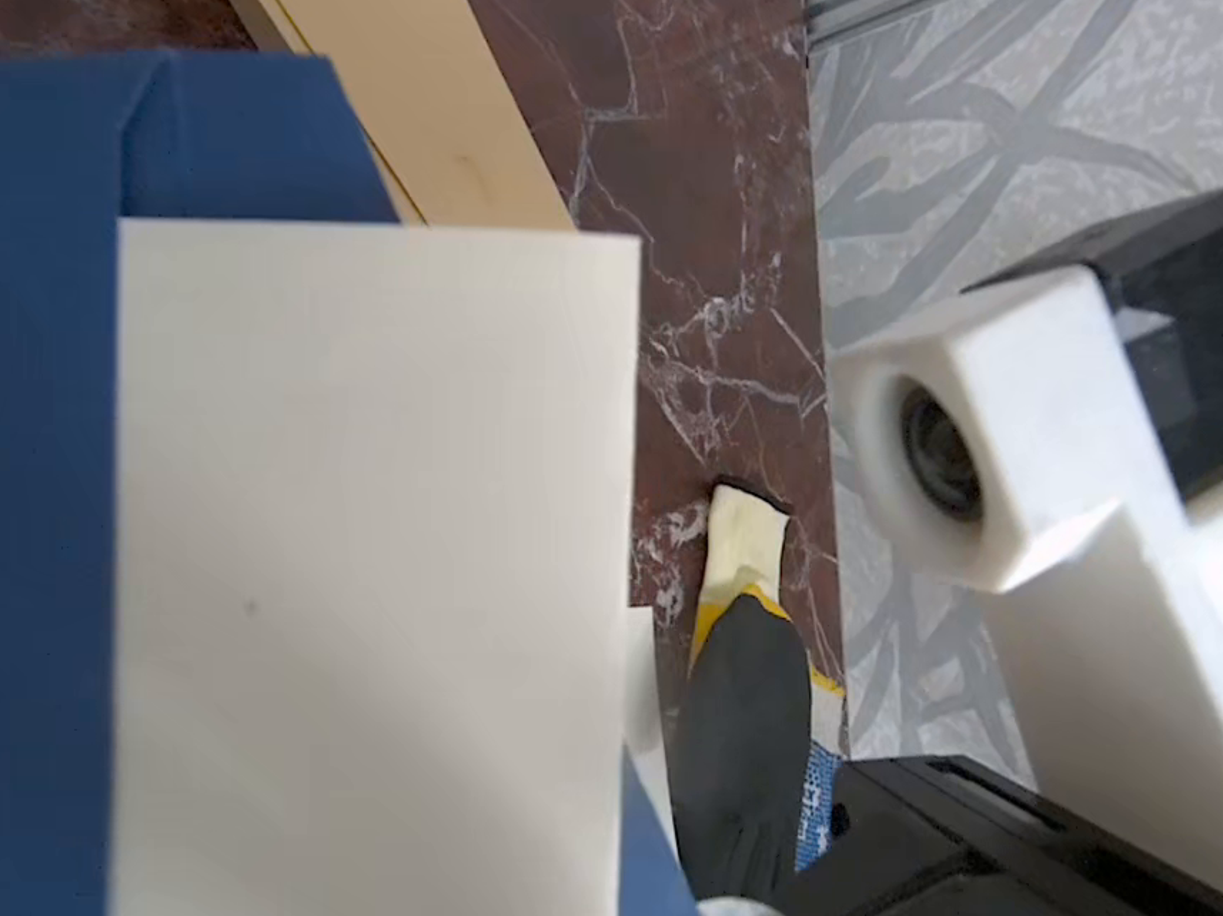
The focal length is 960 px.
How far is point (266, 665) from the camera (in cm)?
10.2
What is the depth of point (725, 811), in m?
0.487
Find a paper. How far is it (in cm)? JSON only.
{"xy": [368, 694], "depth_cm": 10.3}
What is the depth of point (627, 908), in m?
0.118
